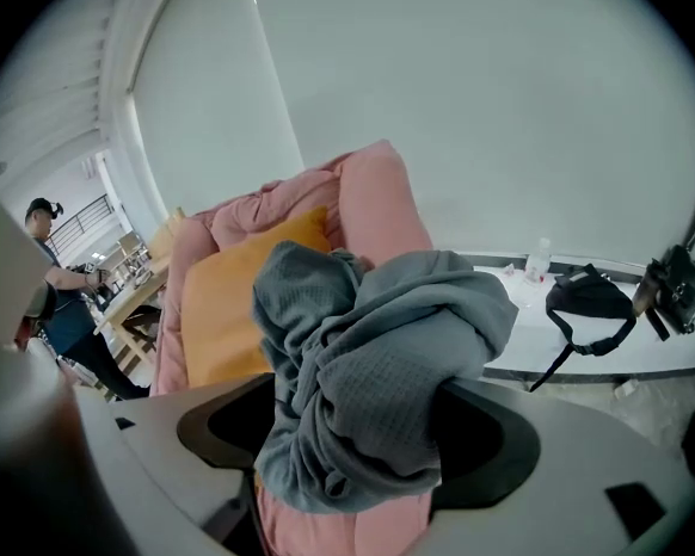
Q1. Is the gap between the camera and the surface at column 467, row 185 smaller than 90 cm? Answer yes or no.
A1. Yes.

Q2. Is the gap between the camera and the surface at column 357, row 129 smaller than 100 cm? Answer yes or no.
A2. Yes.

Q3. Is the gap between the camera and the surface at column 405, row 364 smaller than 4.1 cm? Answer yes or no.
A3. No.

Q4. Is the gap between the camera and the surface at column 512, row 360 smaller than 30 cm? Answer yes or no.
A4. No.

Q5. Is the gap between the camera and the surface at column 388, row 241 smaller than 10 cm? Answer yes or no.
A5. No.

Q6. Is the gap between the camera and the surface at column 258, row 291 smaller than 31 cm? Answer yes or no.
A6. Yes.

